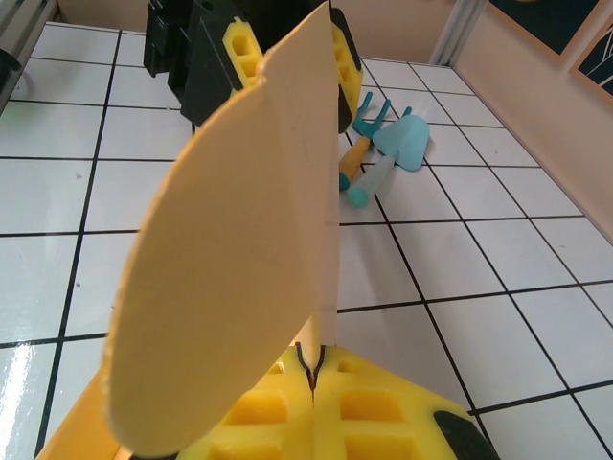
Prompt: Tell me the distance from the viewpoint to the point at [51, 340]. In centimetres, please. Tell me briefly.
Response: The range from the camera to the point at [51, 340] is 26.5 cm.

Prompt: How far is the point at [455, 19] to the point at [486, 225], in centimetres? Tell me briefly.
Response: Straight-line distance, the point at [455, 19] to the point at [486, 225]: 51.5 cm.

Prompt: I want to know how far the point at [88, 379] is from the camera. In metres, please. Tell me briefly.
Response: The estimated depth of the point at [88, 379] from the camera is 0.253 m.

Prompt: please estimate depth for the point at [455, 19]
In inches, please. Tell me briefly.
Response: The point at [455, 19] appears at a camera distance of 29.2 in.

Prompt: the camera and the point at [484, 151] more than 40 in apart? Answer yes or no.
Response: no

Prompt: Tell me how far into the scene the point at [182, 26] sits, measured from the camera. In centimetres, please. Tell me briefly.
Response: The point at [182, 26] is at a depth of 19.5 cm.

